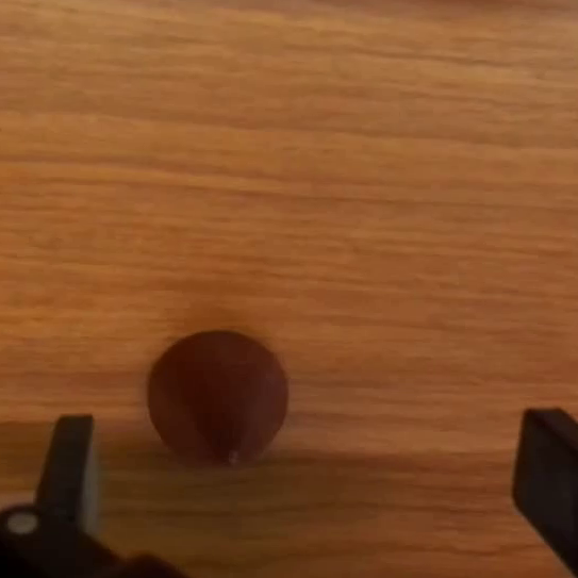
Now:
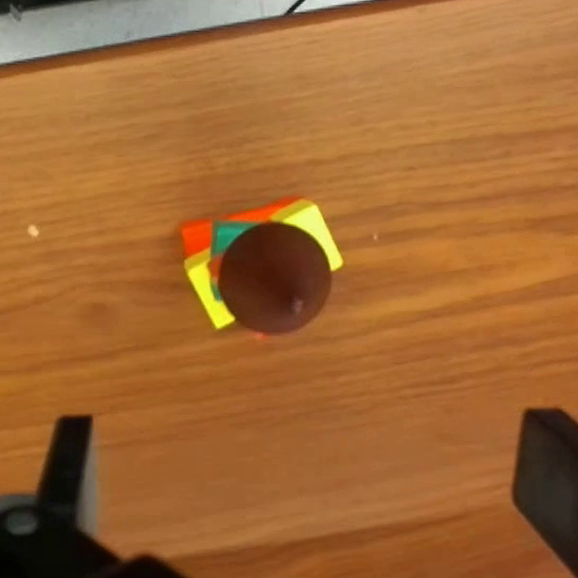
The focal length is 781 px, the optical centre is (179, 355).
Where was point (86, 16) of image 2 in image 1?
out of view
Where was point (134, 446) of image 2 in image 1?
[330, 206]
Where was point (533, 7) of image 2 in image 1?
out of view
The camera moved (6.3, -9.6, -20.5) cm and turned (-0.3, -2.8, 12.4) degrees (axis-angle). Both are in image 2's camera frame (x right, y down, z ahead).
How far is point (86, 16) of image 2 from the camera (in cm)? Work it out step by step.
Match in image 1: out of view, so can't triangulate
Depth by eye ≈ 101.6 cm
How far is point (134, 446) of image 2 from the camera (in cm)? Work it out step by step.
Match in image 1: (330, 206)
Lens distortion: small
With the camera's turn undone = (330, 206) rotated by (0.3, 2.8, -12.4) degrees = (333, 167)
Shift in y = 167 - 446 = -279 px
Pixels from centre = 167 - 355 = -188 px
Depth = (focal length × move down - pixels from centre × move ahead) / shift = (781 × (-9.6) - (-188) × (-20.5)) / (-279) = (-7497.6 - 3854) / (-279) = -11351.6 / (-279) = 40.7 cm
